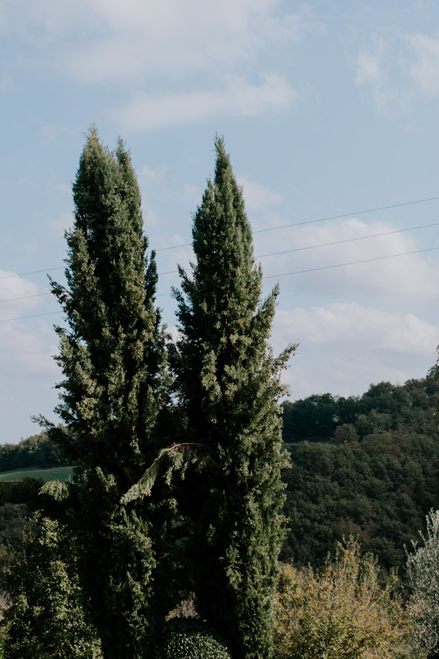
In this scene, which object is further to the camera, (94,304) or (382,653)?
(382,653)

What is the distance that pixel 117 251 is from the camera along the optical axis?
15.3 meters

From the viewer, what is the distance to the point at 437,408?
17.2m

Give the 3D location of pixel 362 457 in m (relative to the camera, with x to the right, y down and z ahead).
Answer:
(7.24, 6.49, 37.80)

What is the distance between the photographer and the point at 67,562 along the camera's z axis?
2004 cm

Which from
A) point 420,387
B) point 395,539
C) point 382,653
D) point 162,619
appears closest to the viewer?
point 162,619

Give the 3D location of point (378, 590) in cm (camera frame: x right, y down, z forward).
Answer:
(496, 815, 2314)

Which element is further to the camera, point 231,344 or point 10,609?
point 10,609

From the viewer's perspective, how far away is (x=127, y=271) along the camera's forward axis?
15069 millimetres

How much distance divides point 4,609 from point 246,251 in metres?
13.0

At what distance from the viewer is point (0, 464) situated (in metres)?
49.9

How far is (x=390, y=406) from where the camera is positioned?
1772 inches

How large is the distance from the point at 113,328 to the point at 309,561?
2046cm

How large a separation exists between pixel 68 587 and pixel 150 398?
784 centimetres

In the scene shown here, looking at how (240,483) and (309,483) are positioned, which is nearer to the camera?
(240,483)

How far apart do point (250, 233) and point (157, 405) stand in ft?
13.4

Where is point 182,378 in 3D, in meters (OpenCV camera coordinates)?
(-0.76, 1.01, 15.62)

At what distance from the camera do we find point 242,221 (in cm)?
1592

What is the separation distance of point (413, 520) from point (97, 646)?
18185 millimetres

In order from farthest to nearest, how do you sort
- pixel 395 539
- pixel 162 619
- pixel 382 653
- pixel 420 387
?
pixel 420 387, pixel 395 539, pixel 382 653, pixel 162 619

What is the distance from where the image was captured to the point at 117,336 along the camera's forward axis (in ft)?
49.0

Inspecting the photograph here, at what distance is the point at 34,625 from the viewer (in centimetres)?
1982

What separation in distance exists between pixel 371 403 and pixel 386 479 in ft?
35.2
